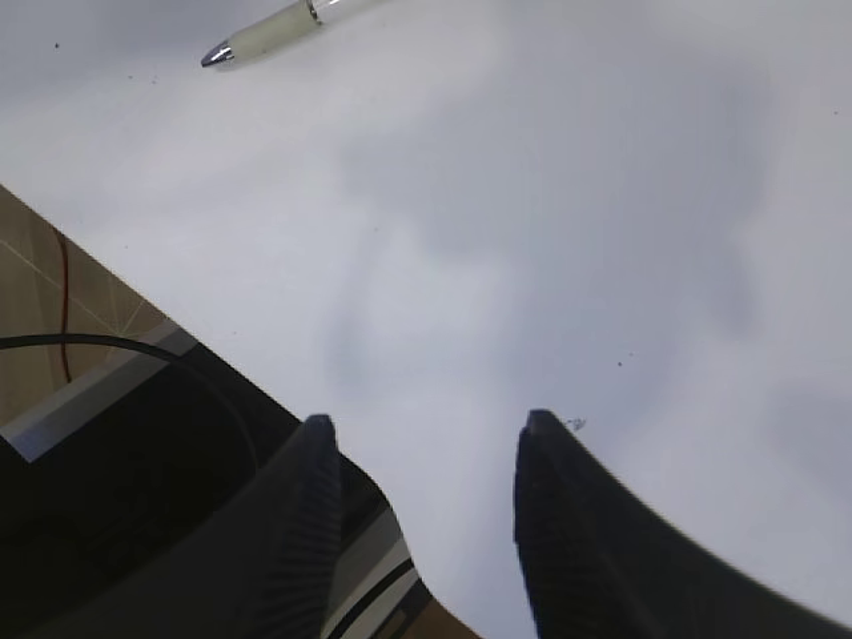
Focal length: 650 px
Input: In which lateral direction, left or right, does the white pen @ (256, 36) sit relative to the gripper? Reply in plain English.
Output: The lateral correction needed for the white pen @ (256, 36) is to the left.
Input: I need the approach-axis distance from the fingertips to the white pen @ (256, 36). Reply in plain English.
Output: Looking down the gripper's axis, the fingertips are behind the white pen @ (256, 36) by 8.0 inches.
